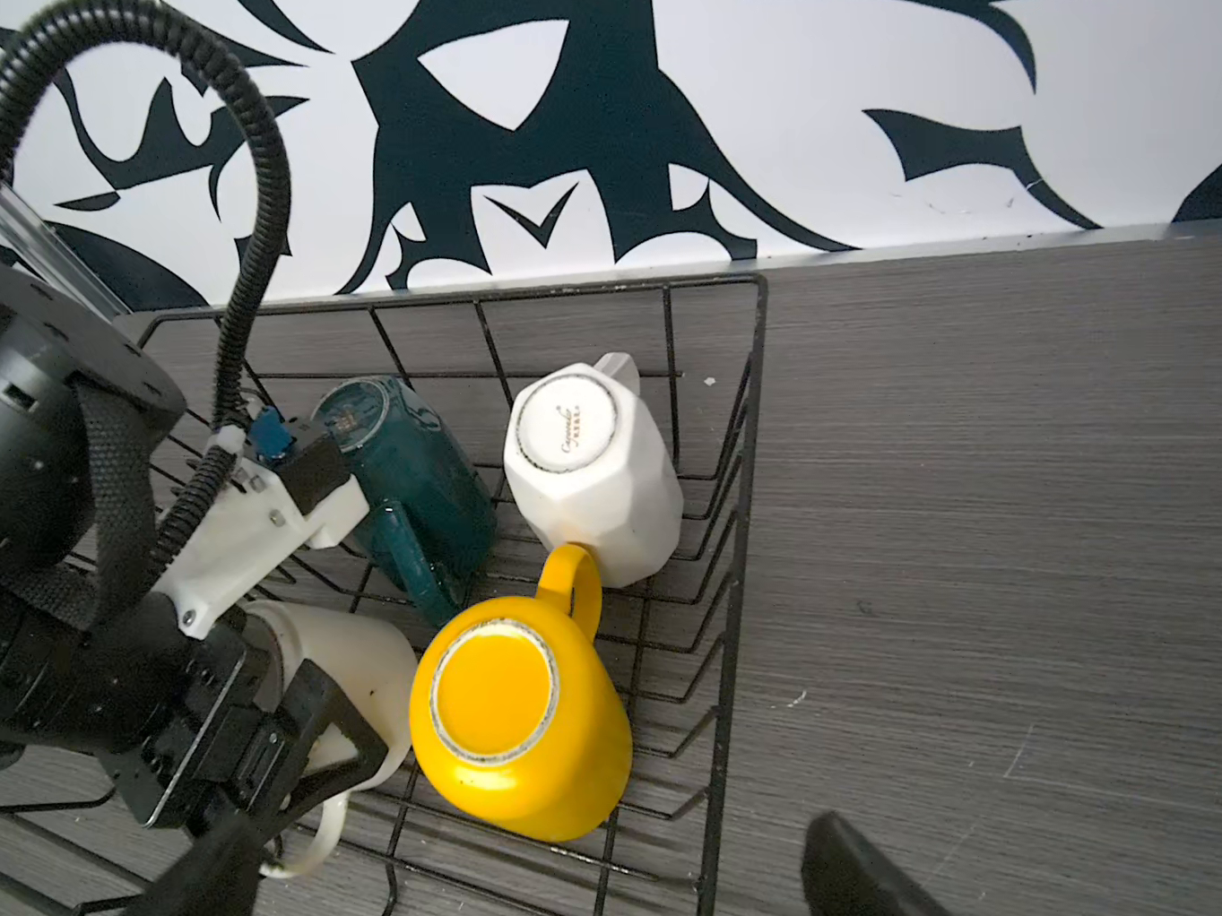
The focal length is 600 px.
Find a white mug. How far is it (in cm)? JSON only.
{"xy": [593, 478], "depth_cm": 25.5}
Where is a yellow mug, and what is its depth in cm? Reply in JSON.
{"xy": [521, 731], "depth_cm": 21.9}
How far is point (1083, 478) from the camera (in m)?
0.326
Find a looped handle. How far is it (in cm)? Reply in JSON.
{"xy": [568, 586], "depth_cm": 26.4}
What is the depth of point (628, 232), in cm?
52.1
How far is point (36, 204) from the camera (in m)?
0.671
